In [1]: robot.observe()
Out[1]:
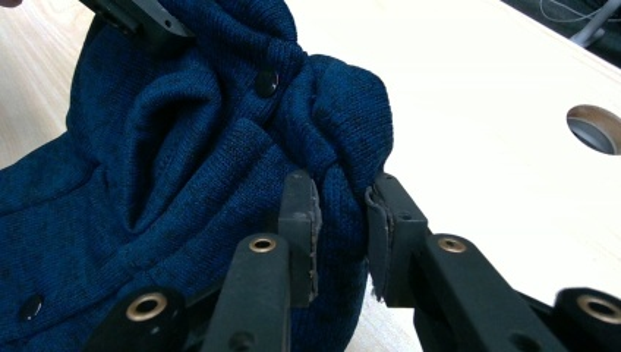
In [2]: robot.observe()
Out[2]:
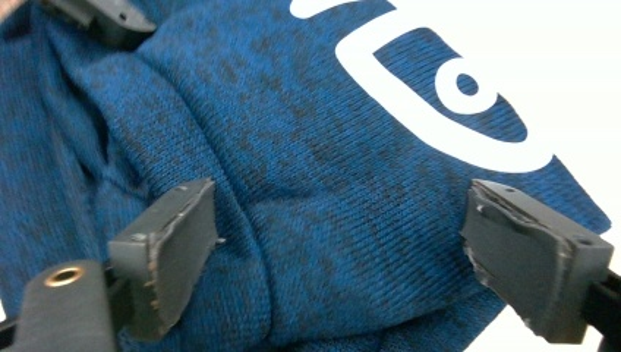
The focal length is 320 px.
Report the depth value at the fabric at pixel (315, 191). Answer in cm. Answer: 9.5 centimetres.
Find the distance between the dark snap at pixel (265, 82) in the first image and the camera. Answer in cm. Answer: 11.5 centimetres.
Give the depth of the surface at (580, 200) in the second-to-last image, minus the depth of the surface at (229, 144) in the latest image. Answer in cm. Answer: 12.1 centimetres.
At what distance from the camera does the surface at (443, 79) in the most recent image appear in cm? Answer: 12.5 centimetres.
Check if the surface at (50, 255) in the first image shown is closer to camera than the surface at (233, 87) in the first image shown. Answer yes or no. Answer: No.
